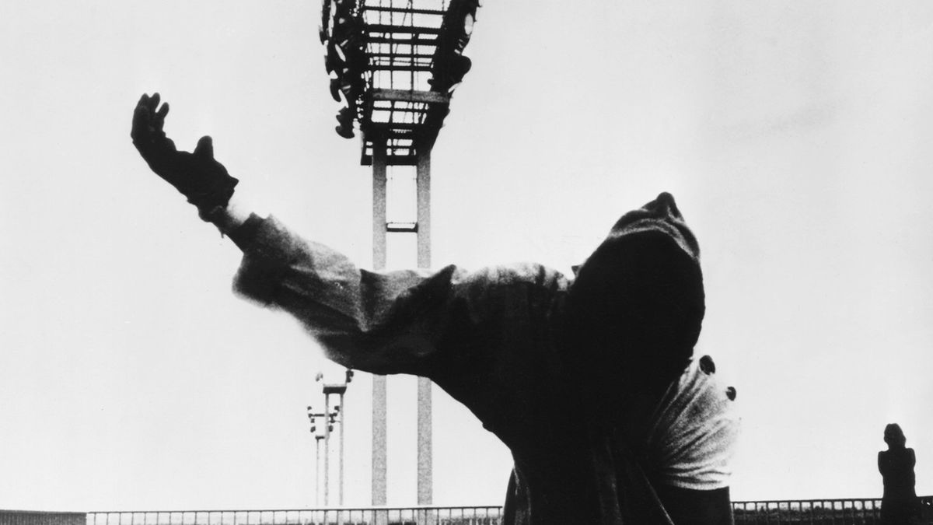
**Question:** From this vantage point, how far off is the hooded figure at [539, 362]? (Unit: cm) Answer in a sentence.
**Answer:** The hooded figure at [539, 362] lies at roughly 249.1 centimeters from the camera.

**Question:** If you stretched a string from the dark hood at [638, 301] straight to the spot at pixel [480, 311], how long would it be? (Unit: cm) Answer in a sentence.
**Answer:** Taking depth into account, the dark hood at [638, 301] and the spot at pixel [480, 311] are 27.5 centimeters apart.

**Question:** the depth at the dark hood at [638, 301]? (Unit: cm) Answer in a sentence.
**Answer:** The dark hood at [638, 301] sits 236.5 centimeters from the camera.

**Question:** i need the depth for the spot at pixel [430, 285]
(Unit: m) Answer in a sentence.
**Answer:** Relative to the camera, the spot at pixel [430, 285] sits at a depth of 2.455 meters.

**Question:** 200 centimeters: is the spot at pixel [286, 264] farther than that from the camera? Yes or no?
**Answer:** Yes.

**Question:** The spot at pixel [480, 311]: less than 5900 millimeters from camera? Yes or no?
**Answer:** Yes.

